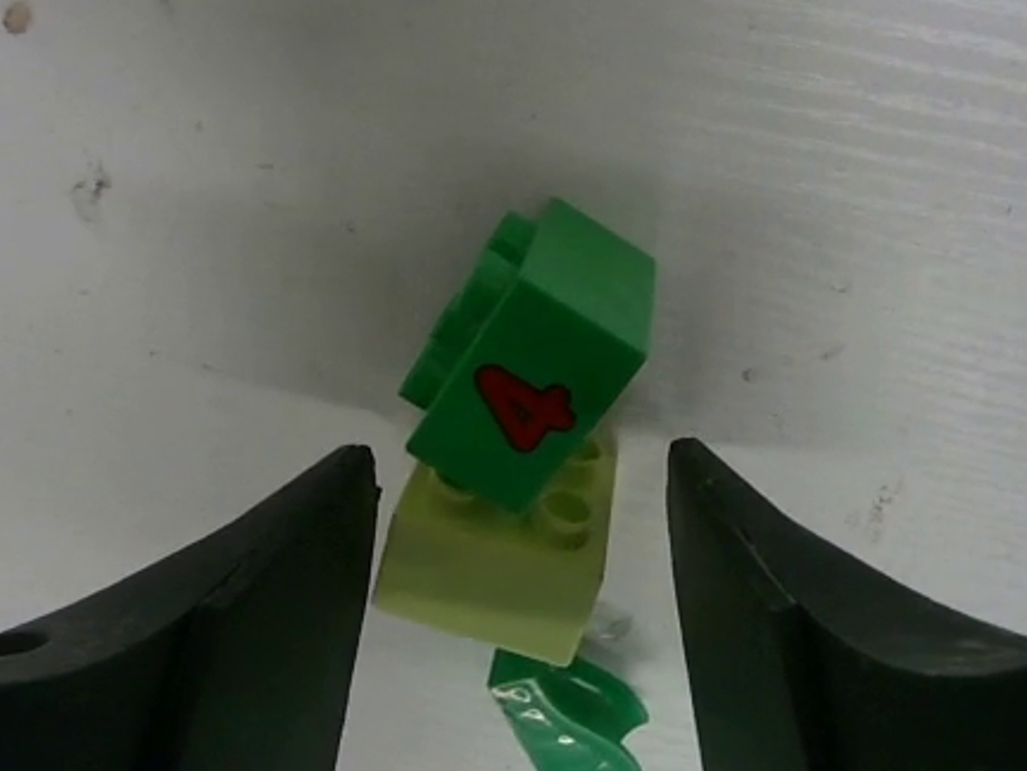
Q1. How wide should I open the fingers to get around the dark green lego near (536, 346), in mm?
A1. Probably around 25mm.

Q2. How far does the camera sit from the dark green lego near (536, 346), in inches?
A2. Estimated at 4.6in.

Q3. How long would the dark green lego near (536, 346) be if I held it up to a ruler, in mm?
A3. I'd guess 42mm.

